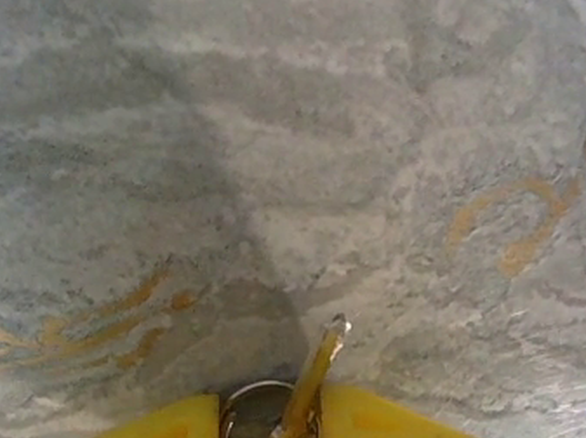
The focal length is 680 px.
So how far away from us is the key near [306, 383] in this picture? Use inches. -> 3.6 in
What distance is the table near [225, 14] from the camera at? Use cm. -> 7.2 cm
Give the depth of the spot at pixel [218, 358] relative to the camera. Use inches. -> 3.6 in
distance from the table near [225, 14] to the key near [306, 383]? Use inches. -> 1.9 in
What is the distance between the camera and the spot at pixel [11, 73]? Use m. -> 0.071 m
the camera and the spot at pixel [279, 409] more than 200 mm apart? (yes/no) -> no
